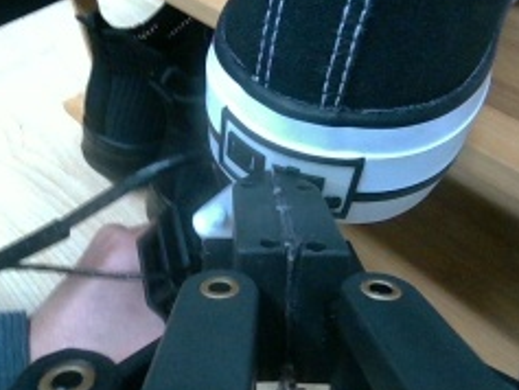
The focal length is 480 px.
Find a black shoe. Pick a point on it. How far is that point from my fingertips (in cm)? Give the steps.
Where the fingertips would meet: at (262, 220), depth ≈ 11.2 cm
Black shoe: at (353, 51), depth ≈ 12.2 cm
Forward = object depth - fingertip depth = 12.2 - 11.2 = 1.0 cm
Right of the fingertips ≈ 2.4 cm
Down from the fingertips ≈ -4.3 cm
Distance = sqrt(forward^2 + right^2 + down^2) = sqrt(1.0^2 + 2.4^2 + (-4.3)^2) = 5.0 cm
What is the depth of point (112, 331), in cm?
23.5
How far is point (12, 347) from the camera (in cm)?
22.9
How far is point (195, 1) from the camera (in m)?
0.197
